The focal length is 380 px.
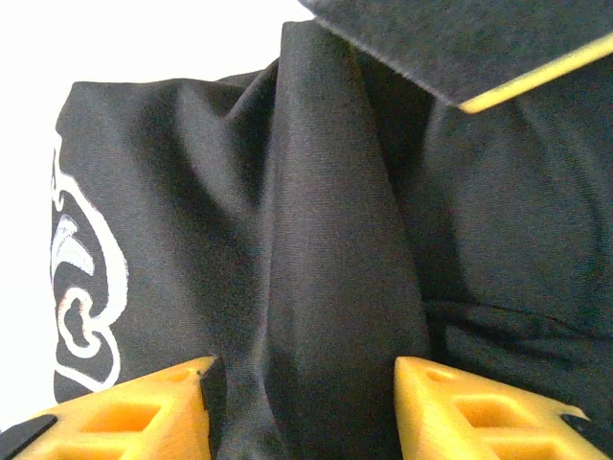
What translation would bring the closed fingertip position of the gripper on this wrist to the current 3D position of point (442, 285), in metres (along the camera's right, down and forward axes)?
(0.036, -0.022, 0.008)

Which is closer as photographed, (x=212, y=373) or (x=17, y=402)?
(x=212, y=373)

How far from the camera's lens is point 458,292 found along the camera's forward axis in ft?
0.330

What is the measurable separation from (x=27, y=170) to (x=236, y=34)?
0.124 meters

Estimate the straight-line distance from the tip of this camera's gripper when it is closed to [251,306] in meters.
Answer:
0.025

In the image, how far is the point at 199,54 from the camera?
0.134 m

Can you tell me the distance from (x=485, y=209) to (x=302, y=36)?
6.2cm

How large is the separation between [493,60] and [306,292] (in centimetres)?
5.6

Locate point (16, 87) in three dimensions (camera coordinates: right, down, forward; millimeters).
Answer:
(-134, -67, 172)

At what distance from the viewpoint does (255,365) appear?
4.13 inches

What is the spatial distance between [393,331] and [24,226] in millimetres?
187

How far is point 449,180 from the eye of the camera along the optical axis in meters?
0.098

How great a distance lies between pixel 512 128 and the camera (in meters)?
0.092

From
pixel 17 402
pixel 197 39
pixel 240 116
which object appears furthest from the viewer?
pixel 17 402

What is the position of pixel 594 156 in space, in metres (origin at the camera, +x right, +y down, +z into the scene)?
(0.065, -0.018, 0.084)

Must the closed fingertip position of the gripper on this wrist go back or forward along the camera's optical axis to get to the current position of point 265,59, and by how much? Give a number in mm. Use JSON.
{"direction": "forward", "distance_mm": 32}

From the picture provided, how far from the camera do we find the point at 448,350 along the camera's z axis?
0.322 ft

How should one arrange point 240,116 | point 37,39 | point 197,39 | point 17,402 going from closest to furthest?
point 240,116 → point 197,39 → point 37,39 → point 17,402

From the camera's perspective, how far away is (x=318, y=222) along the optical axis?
3.28 inches

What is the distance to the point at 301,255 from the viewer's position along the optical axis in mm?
85

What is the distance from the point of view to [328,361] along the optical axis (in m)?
0.085

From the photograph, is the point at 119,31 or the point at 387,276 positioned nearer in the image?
the point at 387,276

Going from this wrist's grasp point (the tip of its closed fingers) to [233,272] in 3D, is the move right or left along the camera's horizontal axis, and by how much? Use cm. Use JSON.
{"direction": "left", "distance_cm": 2.1}

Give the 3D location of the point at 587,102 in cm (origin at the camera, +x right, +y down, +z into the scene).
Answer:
(6.3, -3.0, 8.4)

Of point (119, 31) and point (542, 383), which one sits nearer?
point (542, 383)

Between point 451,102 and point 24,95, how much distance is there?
192 millimetres

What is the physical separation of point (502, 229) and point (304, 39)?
0.067 meters
